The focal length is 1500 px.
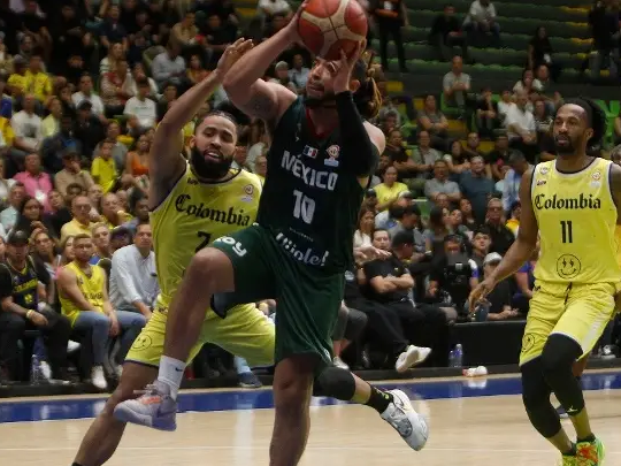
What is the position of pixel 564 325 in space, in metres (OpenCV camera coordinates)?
(1.27, 0.46, 7.52)

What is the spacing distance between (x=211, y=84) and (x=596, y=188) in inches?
110

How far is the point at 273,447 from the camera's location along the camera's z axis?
19.6ft

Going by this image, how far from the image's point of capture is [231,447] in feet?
31.6

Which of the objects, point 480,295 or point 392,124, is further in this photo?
point 392,124

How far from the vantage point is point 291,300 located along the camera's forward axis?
6.00m

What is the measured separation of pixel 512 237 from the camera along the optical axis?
17.7 metres

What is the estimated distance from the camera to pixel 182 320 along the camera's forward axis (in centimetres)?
587

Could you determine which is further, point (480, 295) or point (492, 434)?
point (492, 434)

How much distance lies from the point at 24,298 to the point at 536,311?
6986mm

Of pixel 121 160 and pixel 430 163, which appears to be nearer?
pixel 121 160

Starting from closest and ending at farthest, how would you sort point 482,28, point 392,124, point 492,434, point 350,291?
point 492,434 < point 350,291 < point 392,124 < point 482,28

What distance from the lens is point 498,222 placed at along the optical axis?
1755 centimetres

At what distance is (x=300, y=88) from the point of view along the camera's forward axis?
1959 cm

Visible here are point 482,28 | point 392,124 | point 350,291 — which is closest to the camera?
point 350,291

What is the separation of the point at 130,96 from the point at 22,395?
546 centimetres

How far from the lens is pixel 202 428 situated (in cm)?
1077

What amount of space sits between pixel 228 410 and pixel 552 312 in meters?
4.96

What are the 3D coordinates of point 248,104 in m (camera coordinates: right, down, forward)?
(-0.25, -0.52, 6.06)

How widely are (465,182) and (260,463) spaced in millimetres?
10858

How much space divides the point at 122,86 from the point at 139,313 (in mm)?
4790

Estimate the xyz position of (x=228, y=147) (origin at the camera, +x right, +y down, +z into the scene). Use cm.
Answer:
(-37, -38, 669)

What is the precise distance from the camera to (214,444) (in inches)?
384
